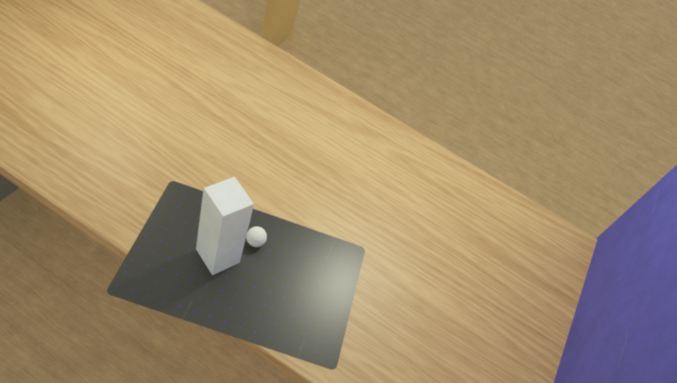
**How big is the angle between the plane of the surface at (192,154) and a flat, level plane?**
0 degrees.

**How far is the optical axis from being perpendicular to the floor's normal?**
49 degrees.

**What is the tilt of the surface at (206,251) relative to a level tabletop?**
90 degrees.

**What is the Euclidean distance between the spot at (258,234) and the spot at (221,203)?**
18.2 cm.

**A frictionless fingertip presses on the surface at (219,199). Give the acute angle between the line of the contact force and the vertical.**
0 degrees.

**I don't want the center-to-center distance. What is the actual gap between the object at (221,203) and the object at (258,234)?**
3.1 cm.

